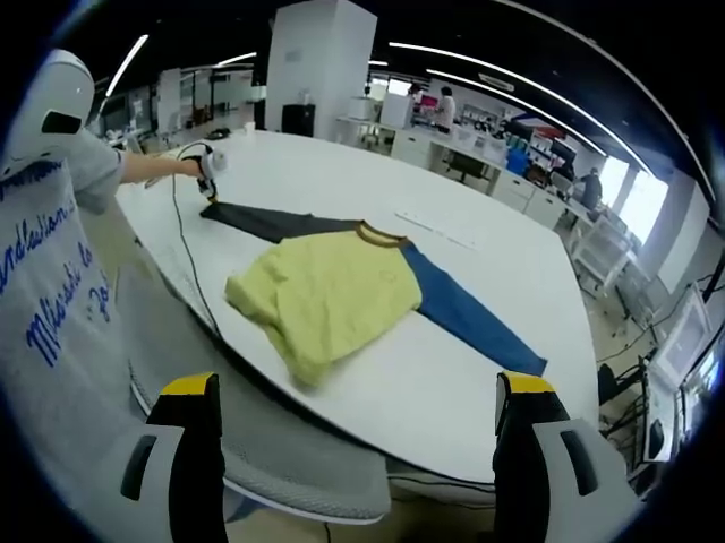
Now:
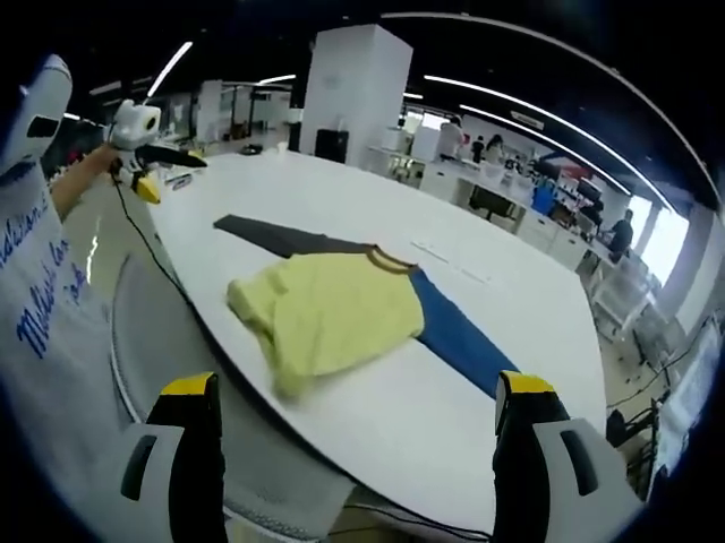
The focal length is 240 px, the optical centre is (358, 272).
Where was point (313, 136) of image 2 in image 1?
[278, 112]
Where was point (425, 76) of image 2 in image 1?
[390, 43]
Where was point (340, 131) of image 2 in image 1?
[306, 105]
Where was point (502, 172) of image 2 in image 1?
[474, 135]
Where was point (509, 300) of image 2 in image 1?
[495, 264]
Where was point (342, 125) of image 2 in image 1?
[308, 98]
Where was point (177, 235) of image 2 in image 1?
[158, 236]
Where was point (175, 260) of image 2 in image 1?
[162, 263]
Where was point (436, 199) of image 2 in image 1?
[412, 167]
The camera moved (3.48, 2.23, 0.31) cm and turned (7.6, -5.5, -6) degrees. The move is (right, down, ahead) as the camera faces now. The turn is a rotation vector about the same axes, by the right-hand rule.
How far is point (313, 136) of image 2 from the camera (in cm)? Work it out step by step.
In image 1: (278, 112)
Lens distortion: too large to triangulate
Depth ≈ 299.7 cm
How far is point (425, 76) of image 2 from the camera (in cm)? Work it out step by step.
In image 1: (390, 43)
Lens distortion: too large to triangulate
Depth ≈ 385.9 cm
